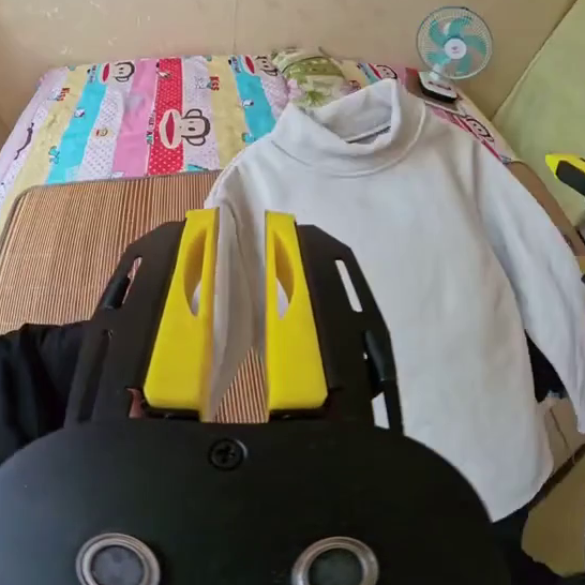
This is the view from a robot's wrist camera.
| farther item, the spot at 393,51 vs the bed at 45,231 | The spot at 393,51. |
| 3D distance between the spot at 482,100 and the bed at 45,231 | 271.6 cm. |
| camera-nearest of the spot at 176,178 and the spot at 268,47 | The spot at 176,178. |
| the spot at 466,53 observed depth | 107.7 cm. |
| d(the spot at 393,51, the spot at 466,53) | 44.9 cm. |
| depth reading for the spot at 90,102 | 91.3 cm. |
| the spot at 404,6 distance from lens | 109.1 cm. |
